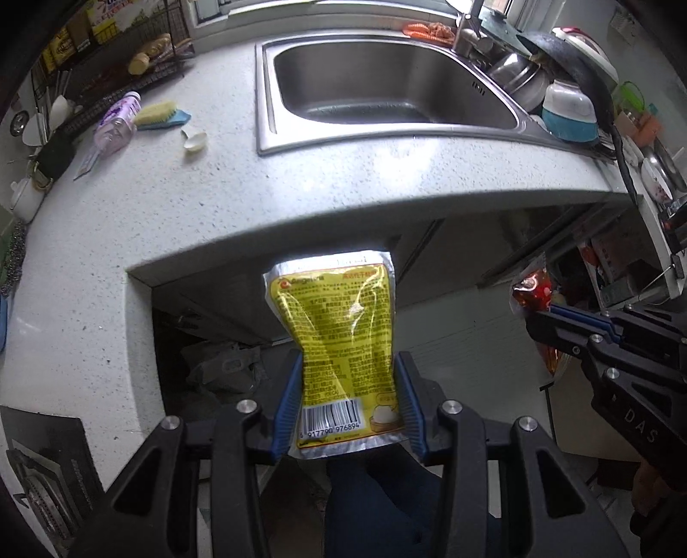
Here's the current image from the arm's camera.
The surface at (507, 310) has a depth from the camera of 104.6 cm.
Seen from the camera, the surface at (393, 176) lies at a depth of 23.9 cm.
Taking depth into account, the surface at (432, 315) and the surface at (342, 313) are 96.0 cm apart.
